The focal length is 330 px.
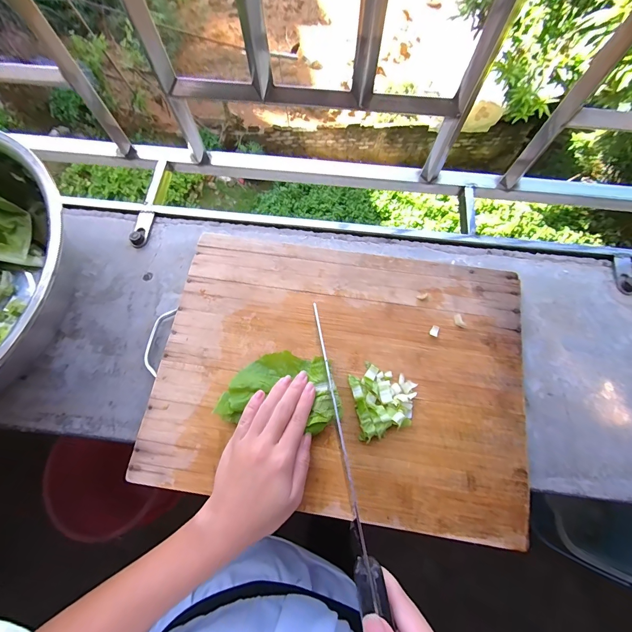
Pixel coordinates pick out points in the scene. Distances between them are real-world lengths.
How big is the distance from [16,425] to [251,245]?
0.31 metres

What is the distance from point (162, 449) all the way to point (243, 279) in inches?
7.56

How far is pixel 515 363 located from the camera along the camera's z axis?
1.129 feet

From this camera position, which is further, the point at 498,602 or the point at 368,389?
the point at 498,602

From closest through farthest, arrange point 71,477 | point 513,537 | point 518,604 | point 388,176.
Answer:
point 513,537
point 388,176
point 71,477
point 518,604

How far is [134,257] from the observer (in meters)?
0.41

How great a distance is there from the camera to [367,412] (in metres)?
0.32

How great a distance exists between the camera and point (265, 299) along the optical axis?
1.218 feet

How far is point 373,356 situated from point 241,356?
0.14m

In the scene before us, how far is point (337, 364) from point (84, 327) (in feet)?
0.97

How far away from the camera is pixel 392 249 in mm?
412

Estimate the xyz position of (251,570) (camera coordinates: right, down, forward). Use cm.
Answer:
(-7.8, 30.8, 39.8)

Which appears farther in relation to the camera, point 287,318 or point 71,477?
point 71,477

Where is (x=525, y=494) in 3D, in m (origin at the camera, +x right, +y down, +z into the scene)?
(0.194, 0.165, 0.304)

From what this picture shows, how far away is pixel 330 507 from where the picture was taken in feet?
1.00

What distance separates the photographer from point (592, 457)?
335 mm

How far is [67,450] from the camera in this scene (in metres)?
0.82

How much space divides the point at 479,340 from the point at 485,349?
1.1 centimetres

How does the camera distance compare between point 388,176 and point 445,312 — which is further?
point 388,176

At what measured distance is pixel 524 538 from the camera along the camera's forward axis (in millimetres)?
294

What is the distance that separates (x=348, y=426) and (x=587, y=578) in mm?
1303

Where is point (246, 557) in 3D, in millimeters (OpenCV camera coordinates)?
(-87, 303, 413)

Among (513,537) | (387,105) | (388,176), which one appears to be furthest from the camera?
(388,176)
